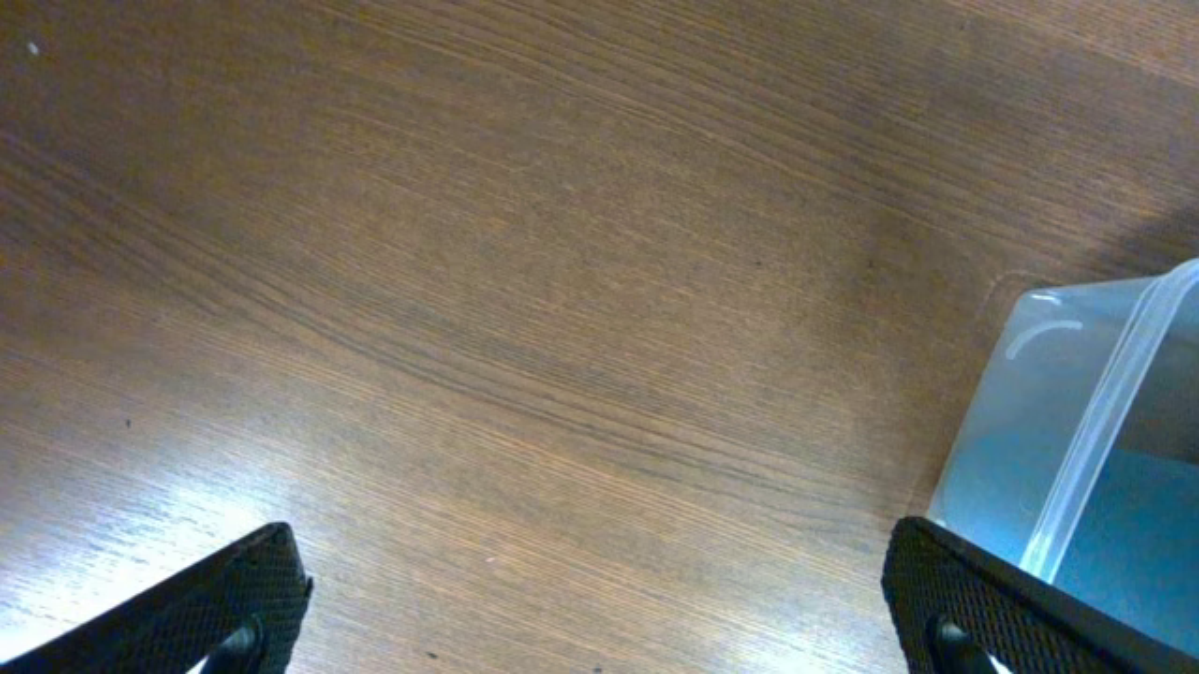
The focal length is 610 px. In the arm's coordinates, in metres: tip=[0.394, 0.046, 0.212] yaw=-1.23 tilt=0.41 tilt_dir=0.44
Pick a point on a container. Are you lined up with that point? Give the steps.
Container: at (1068, 489)
Going straight down, the gripper lands at: (615, 384)
Error right in the image ≈ 0.153 m
Error up in the image ≈ -0.019 m
Image right, in the arm's axes = (cos(yaw), sin(yaw)) = (cos(-1.23), sin(-1.23)) = (0.334, -0.942)
Image up, in the arm's axes = (-sin(yaw), cos(yaw)) = (0.942, 0.334)
Move = error right × image right + error up × image up = 0.153 × (0.334, -0.942) + (-0.019) × (0.942, 0.334) = (0.033, -0.150) m
Target = tip + move = (0.394, 0.046) + (0.033, -0.150) = (0.427, -0.104) m
Distance to move = √(0.033² + (-0.150)²) = 0.154 m
Lined up (within 0.02 m)? 0.154 ≥ 0.02, so no
